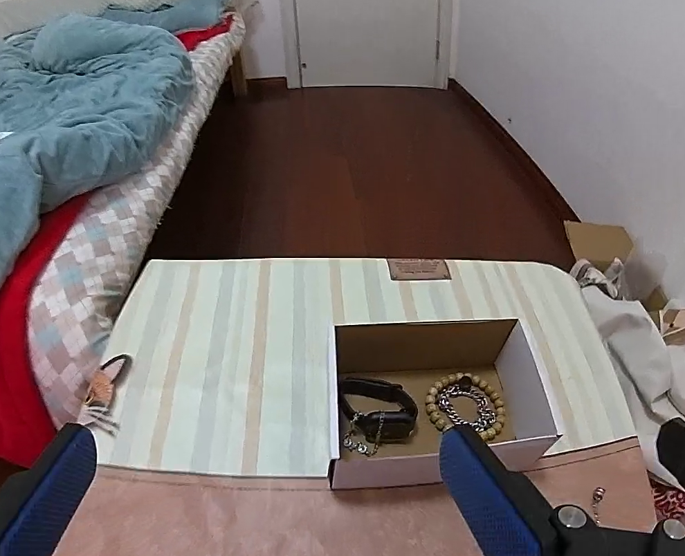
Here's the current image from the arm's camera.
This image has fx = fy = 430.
How far does the blue duvet lie from the point of view of this shot? No need to be exact. (Use "skip" if it's out of view.) -> 419 millimetres.
